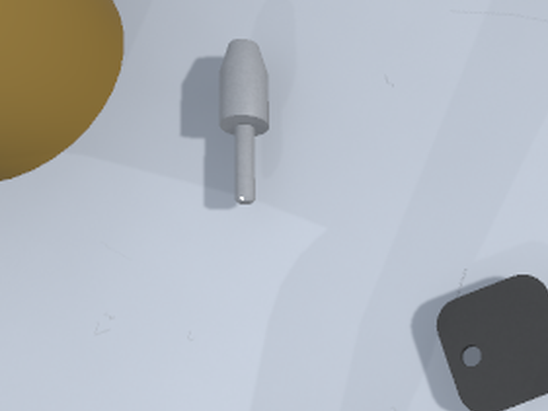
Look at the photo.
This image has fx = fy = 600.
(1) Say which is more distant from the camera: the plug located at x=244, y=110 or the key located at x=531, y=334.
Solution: the plug
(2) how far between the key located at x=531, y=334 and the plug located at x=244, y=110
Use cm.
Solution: 7.7 centimetres
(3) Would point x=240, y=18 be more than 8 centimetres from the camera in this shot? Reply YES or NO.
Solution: YES
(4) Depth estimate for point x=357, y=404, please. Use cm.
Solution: 11.7 centimetres
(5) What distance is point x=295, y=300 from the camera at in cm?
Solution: 13.0 centimetres
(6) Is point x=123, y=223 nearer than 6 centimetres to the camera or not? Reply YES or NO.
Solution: NO
